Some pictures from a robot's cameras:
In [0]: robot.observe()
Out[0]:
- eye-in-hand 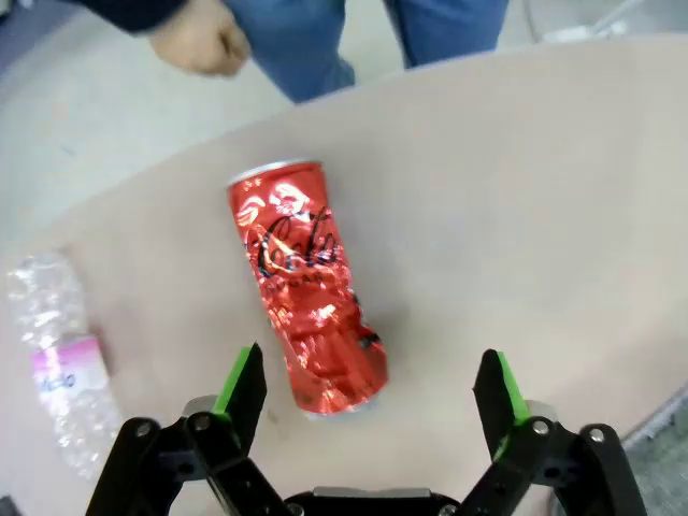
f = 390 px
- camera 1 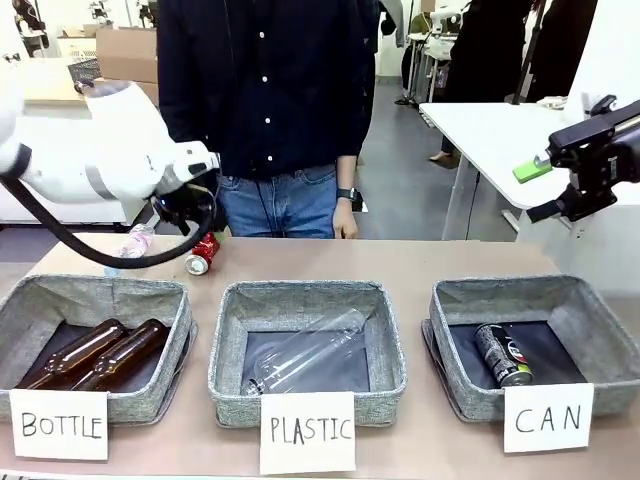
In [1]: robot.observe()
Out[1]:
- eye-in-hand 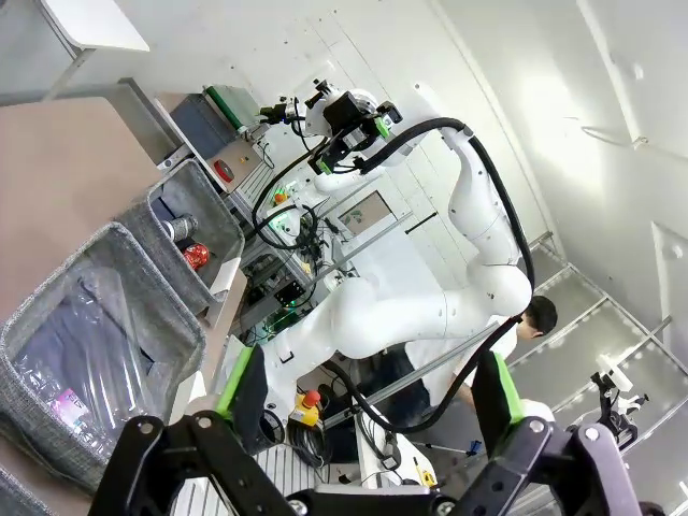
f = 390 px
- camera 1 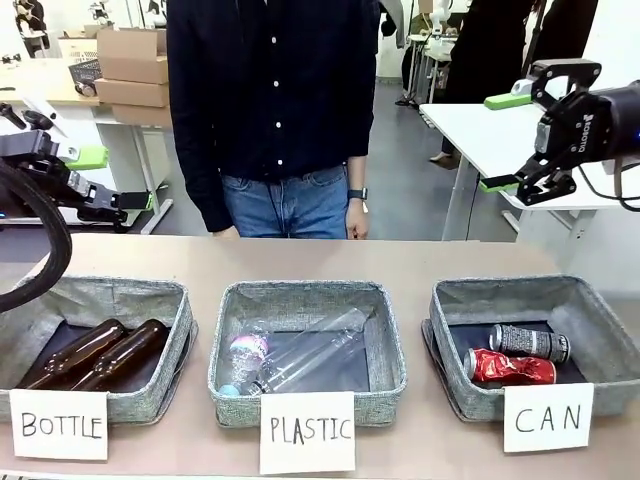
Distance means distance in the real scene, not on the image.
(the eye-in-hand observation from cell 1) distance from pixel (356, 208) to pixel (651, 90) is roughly 1.994 m
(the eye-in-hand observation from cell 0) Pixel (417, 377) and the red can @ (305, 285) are 0.099 m apart.
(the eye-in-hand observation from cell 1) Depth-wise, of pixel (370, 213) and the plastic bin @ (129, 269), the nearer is the plastic bin @ (129, 269).
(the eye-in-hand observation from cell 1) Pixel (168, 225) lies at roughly 0.684 m from the camera.
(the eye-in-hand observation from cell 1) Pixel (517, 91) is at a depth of 2.623 m.
